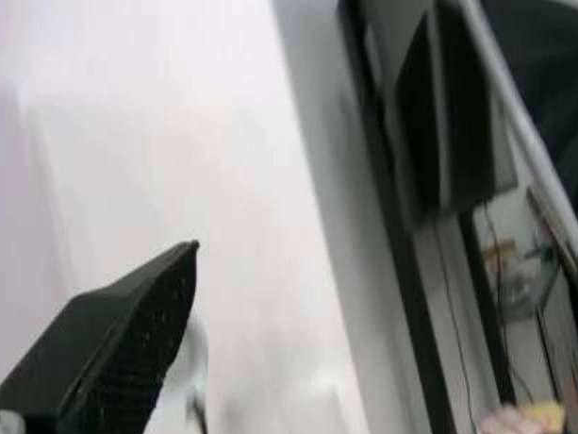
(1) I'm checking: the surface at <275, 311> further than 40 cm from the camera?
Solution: yes
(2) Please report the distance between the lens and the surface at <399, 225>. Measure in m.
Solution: Maybe 0.888 m.
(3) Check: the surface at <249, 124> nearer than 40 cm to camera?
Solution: no
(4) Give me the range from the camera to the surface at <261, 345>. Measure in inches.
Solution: That's 38.2 in.
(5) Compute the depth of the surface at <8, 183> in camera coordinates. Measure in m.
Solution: Depth: 1.277 m.
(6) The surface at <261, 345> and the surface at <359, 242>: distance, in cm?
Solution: Roughly 26.4 cm in a straight line.
